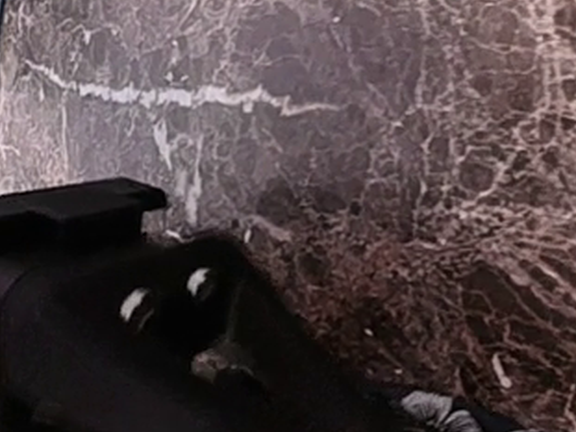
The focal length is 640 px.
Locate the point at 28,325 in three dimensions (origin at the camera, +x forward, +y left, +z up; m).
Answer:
(0.096, 0.042, -0.017)

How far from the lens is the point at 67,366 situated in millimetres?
95

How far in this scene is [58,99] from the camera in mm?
306

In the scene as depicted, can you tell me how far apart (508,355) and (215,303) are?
0.198 feet

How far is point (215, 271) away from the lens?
5.23 inches

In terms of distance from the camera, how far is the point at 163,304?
0.391ft

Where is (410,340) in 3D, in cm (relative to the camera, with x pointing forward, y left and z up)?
(13.0, -2.6, -2.6)

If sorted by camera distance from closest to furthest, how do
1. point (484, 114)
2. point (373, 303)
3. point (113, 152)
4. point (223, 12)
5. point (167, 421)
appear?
1. point (167, 421)
2. point (484, 114)
3. point (373, 303)
4. point (223, 12)
5. point (113, 152)

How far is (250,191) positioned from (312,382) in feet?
0.247

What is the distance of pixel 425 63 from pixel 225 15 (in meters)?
0.080

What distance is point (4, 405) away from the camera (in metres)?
0.098

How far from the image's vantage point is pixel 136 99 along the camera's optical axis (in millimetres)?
232

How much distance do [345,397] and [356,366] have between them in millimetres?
38

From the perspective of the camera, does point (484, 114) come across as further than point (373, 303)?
No

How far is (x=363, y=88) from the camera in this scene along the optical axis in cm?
14.1

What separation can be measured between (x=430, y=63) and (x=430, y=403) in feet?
0.226

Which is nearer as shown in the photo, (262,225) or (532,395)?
(532,395)

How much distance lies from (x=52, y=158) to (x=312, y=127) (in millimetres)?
202

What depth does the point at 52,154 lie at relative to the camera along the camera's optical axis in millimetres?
311

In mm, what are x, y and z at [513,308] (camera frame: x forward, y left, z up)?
(110, -41, -16)

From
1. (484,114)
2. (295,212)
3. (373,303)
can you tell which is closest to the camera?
(484,114)

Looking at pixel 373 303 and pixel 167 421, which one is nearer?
pixel 167 421

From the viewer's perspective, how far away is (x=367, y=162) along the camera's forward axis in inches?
5.51
